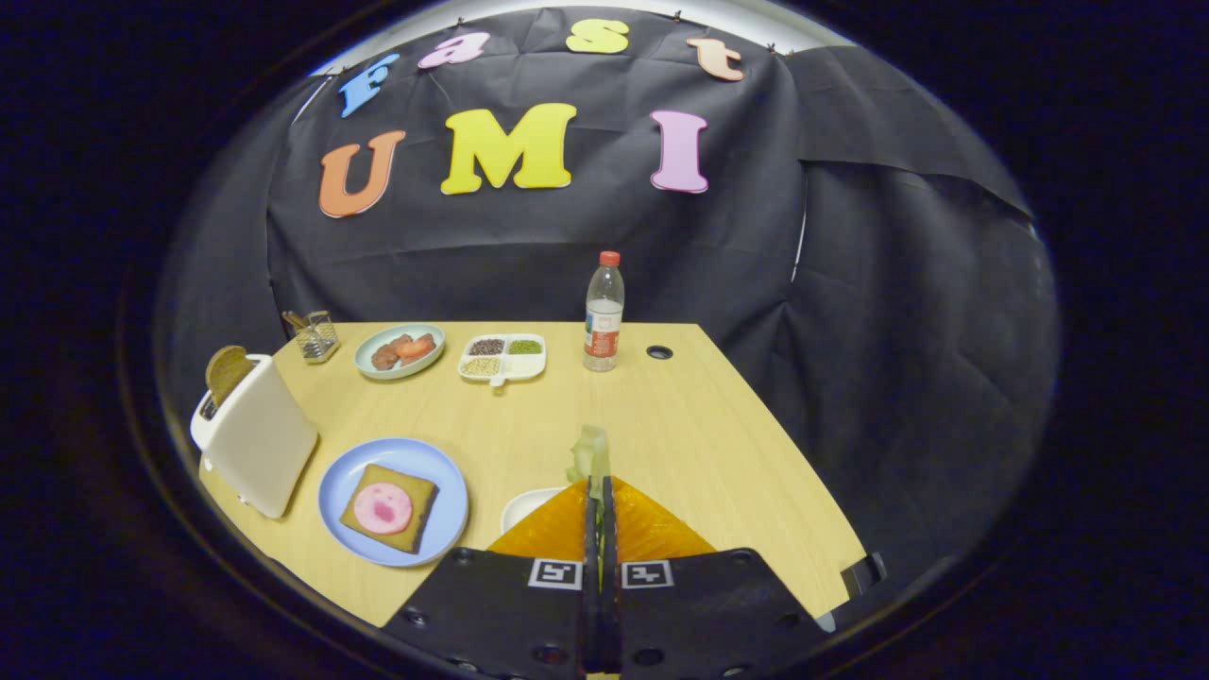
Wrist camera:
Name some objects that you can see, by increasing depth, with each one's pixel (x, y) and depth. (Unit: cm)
blue plate: [450, 512]; 24.2 cm
bread slice: [423, 493]; 24.9 cm
white bowl: [521, 505]; 27.7 cm
plastic bottle: [604, 299]; 48.7 cm
white divided tray: [512, 367]; 52.1 cm
colorful foam letter: [537, 139]; 60.0 cm
colorful foam letter: [678, 170]; 68.5 cm

